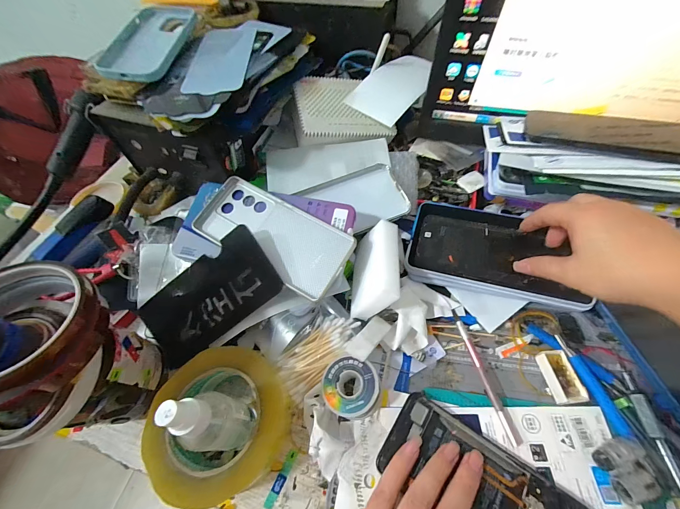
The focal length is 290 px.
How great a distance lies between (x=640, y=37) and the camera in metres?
0.283

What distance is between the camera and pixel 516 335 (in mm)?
316

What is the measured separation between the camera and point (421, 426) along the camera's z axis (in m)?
0.263

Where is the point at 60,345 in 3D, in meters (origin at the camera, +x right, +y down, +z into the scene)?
(-0.172, 0.056, 0.178)

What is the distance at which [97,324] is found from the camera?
20.0 cm

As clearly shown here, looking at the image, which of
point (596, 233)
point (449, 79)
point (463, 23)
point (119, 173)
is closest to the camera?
point (596, 233)

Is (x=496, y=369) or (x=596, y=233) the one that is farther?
(x=496, y=369)

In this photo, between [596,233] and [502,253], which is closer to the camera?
[596,233]

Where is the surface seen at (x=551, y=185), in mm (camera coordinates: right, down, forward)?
(234, -77, 320)

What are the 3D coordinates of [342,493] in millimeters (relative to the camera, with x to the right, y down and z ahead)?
(2, 208, 251)

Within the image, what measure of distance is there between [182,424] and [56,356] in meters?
0.088

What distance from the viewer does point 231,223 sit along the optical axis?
0.322m

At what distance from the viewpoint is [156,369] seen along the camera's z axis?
28.4 centimetres

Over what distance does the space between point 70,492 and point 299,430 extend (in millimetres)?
1058

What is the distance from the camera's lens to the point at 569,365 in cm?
28.7

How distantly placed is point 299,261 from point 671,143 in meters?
0.443

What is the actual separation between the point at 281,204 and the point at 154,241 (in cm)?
17.8

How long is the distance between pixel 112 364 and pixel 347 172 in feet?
1.026

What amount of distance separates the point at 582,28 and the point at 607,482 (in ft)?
1.374

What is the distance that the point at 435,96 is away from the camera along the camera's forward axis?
1.220ft

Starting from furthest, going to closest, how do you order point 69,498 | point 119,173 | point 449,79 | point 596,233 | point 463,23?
point 69,498 > point 119,173 > point 449,79 > point 463,23 > point 596,233

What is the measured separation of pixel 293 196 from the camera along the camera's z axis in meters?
0.332
